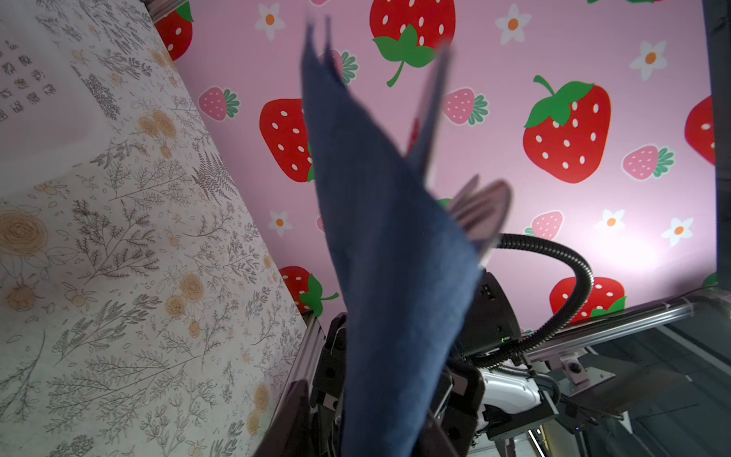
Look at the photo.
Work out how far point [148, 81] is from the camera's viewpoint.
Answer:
about 45.1 cm
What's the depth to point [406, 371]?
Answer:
about 6.7 cm
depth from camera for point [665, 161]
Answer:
about 59.1 cm
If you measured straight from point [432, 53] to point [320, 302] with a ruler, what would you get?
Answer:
about 59.7 cm
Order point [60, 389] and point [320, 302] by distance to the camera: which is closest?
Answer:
point [60, 389]
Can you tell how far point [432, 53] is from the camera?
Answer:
about 56.7 cm
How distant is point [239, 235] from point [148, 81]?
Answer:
about 28.3 cm
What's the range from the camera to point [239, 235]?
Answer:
about 54.1 cm
